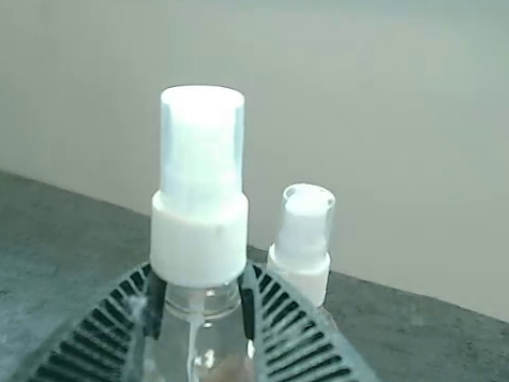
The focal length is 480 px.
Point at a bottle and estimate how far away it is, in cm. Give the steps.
Pixel: (299, 256)
Edges: (268, 255), (329, 255)
Size in the image = 329 − 268 = 61 px
Physical size ≈ 2.1 cm
Distance from the camera = focal length × physical size ÷ size in the image = 480 × 2.1 ÷ 61 = 16.5 cm
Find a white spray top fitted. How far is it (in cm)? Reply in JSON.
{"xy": [199, 219], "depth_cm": 10.5}
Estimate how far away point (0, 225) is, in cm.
42.8
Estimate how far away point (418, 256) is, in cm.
35.4
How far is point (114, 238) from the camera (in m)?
0.416
